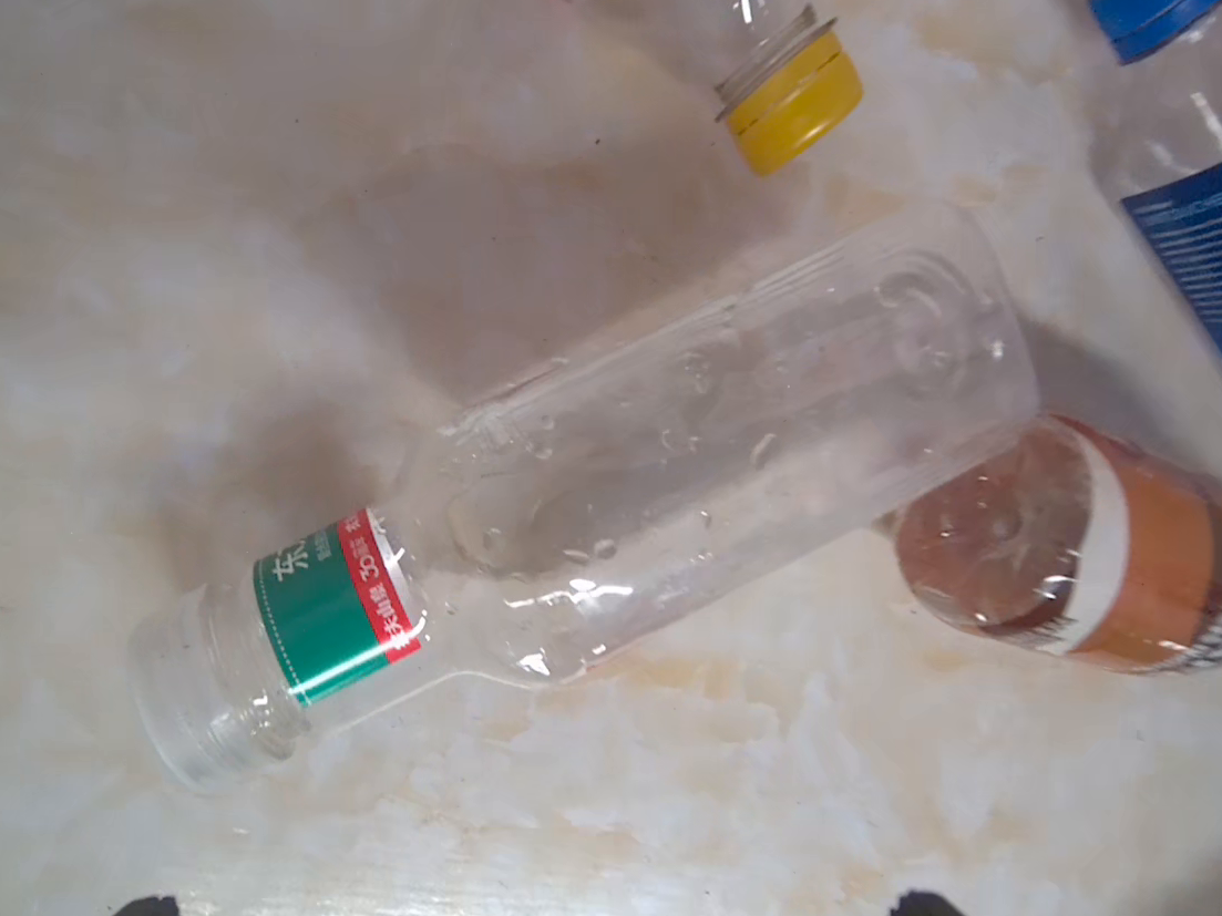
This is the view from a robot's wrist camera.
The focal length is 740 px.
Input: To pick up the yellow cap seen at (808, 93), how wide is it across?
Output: Approximately 1.8 cm
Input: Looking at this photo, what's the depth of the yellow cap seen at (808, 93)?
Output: Approximately 16.9 cm
